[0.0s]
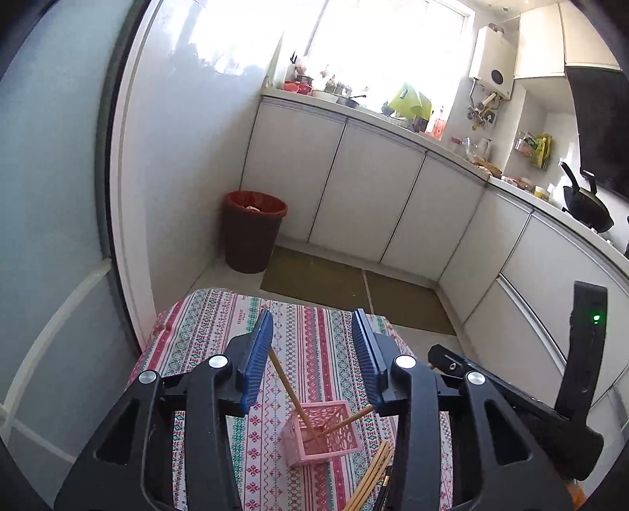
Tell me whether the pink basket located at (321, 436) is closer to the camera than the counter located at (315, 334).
Yes.

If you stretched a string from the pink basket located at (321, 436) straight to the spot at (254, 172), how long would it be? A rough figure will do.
109 cm.

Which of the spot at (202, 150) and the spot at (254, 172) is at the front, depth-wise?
The spot at (202, 150).

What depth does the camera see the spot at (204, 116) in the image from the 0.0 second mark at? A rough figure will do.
54 cm.

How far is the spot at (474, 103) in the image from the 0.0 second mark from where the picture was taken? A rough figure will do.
119 cm.

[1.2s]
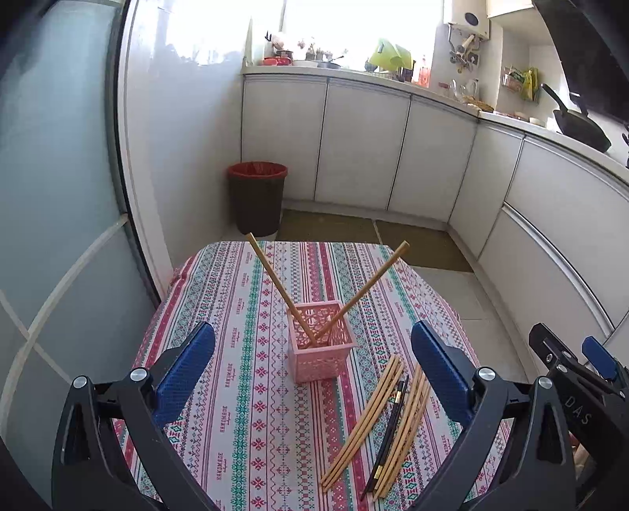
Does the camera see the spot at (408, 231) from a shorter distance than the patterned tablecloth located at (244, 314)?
No.

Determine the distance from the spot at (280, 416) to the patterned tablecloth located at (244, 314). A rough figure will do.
20 cm.

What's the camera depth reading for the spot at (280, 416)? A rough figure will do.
28 cm.

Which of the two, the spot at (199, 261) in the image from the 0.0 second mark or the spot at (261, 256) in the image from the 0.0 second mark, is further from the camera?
The spot at (261, 256) in the image from the 0.0 second mark.

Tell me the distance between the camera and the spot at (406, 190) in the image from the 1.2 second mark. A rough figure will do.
121 cm.

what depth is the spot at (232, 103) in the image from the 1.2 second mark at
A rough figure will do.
87 cm.

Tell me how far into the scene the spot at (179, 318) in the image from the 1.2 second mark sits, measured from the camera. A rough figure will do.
38 cm.

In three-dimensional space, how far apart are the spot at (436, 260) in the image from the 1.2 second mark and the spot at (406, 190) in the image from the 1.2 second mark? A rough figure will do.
41 cm.

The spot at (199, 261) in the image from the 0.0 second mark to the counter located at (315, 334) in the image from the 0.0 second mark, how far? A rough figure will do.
61 cm.

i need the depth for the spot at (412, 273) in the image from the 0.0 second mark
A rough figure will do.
132 cm.

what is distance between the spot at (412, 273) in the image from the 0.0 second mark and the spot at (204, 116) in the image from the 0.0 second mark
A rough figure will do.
127 cm.

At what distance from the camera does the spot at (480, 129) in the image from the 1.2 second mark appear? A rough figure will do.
91 cm.

